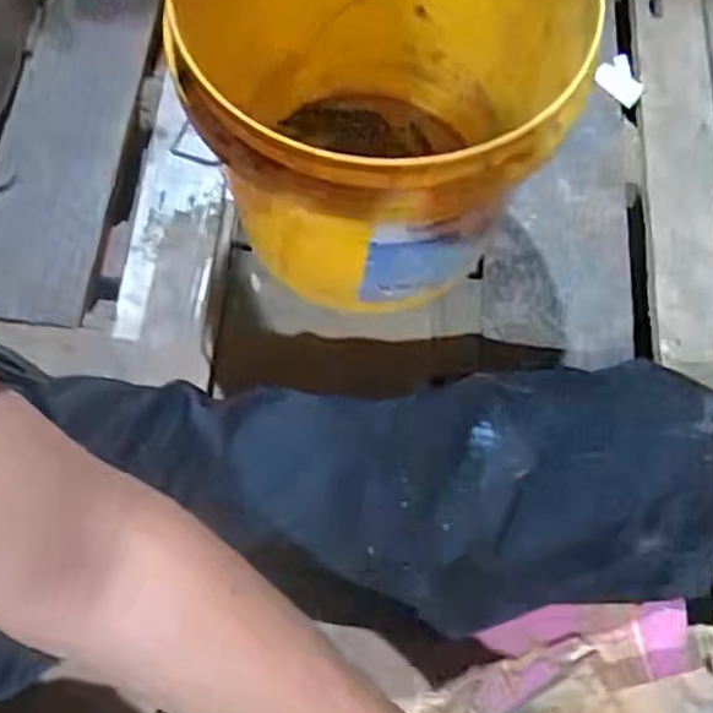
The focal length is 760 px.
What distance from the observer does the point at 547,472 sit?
473mm

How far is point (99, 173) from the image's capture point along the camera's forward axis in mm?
704

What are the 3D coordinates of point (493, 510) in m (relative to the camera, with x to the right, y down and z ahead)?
(0.081, 0.090, 0.460)

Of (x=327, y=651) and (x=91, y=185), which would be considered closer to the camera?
(x=327, y=651)

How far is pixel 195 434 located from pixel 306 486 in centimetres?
6.8

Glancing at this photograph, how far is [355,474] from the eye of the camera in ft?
1.422

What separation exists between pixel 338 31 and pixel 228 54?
0.107 metres

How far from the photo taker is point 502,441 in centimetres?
46.4

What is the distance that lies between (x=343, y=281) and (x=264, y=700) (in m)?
0.312

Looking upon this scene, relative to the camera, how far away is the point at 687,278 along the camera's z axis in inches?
26.56

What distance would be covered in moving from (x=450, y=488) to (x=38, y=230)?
17.80 inches

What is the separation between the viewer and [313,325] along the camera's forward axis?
66.8cm

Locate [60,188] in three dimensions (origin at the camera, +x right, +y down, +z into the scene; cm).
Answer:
(-27.1, -15.5, 68.6)

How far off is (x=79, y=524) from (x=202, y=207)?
1.356 ft

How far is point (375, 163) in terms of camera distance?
1.312 ft

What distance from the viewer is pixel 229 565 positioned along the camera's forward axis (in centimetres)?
35.3

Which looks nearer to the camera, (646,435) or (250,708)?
(250,708)

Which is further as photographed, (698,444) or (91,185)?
(91,185)

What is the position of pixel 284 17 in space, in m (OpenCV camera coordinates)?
(-0.061, -0.289, 0.628)

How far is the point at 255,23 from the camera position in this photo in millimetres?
635

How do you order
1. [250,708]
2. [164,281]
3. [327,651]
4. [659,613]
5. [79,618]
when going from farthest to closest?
[164,281] > [659,613] > [327,651] > [250,708] > [79,618]

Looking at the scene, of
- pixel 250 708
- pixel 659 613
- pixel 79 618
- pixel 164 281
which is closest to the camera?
pixel 79 618

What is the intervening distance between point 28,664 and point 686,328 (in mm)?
535
